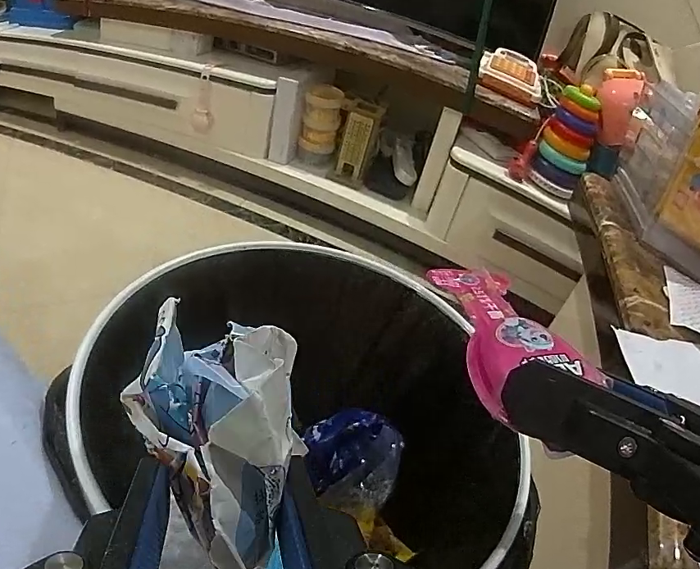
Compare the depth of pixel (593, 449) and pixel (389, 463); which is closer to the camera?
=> pixel (593, 449)
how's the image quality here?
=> it's lit well enough to make things out, but the picture is a bit soft and grainy.
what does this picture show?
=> two grippers holding a crumpled wrapper and a pink package at a black trash bin in a room with a low white cabinet.
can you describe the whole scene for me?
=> a gripper holds a crumpled white and blue wrapper over a round black bin with a pale rim, and another gripper on the right holds a pink package. there's already some packaging inside the bin. behind it is a long, low white cabinet with a dark marbled top, with a colorful ring stacking toy and other items at the right end.
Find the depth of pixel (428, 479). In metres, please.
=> 0.266 m
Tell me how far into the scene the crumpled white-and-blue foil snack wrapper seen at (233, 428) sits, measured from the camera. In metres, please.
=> 0.098 m
